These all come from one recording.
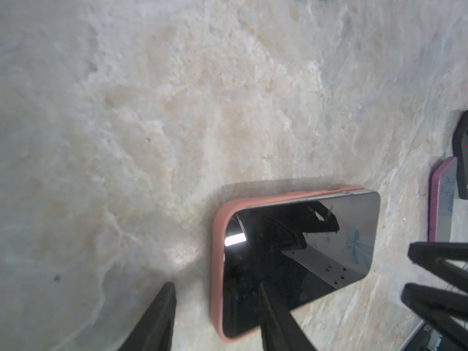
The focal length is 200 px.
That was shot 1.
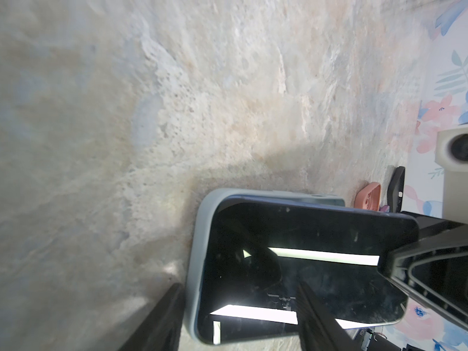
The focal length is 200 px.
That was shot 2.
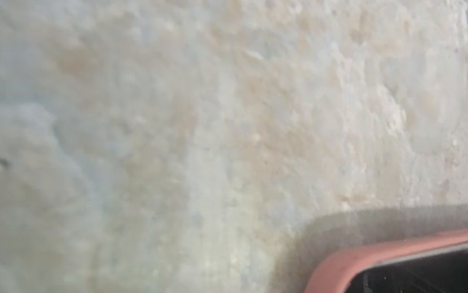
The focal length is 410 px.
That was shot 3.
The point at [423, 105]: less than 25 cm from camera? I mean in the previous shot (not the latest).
No.
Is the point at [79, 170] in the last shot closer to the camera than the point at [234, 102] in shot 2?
Yes.
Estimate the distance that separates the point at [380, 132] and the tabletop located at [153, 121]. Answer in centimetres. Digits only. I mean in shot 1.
21.1
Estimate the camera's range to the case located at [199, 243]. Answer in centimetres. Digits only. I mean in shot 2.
9.2
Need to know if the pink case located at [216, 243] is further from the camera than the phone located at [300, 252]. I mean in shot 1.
No.
